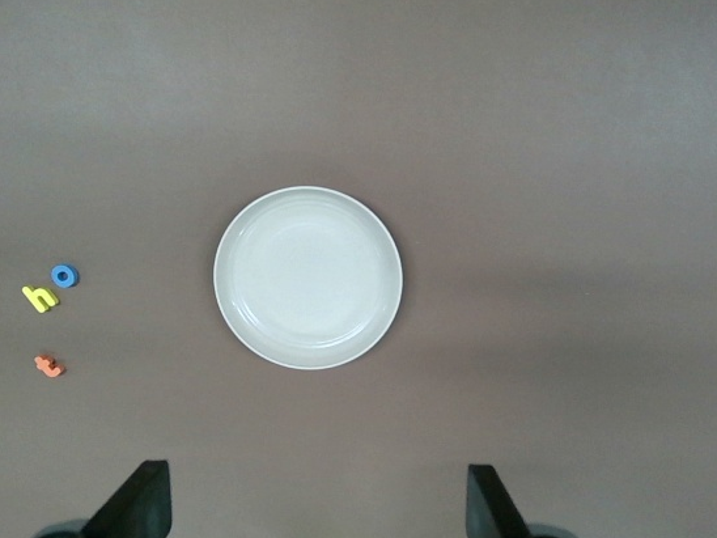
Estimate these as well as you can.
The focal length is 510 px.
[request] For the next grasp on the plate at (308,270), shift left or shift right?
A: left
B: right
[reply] A
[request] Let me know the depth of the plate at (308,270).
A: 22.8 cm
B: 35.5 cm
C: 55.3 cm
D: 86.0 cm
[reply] C
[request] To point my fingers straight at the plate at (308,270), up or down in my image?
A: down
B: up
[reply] B
